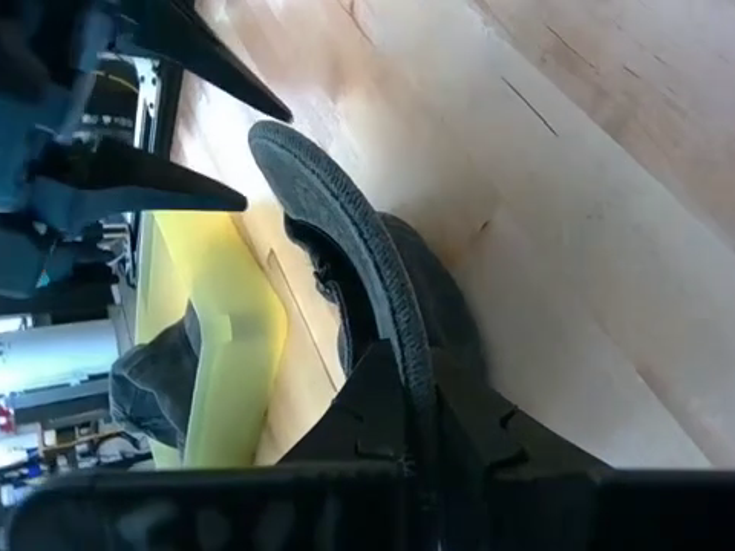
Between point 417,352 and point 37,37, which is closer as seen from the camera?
point 417,352

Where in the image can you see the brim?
(363, 268)

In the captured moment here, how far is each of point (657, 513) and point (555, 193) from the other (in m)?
0.154

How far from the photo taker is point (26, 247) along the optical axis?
0.657ft

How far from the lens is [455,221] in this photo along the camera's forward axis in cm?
21.9

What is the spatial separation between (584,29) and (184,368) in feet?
1.232

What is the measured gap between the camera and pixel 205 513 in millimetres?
36

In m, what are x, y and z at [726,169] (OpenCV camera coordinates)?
(0.097, -0.029, 0.133)

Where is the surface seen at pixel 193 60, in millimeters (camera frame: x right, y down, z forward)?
(-67, -83, 191)

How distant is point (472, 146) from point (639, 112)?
69 millimetres

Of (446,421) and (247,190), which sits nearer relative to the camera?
(446,421)

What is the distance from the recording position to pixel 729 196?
132 mm

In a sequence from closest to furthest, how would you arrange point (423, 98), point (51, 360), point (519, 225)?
1. point (519, 225)
2. point (423, 98)
3. point (51, 360)

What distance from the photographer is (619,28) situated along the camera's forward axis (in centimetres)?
15.3

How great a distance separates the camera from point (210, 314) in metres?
0.342

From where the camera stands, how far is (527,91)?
0.183m

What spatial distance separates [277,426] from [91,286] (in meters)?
5.437

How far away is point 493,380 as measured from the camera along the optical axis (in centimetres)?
20.7
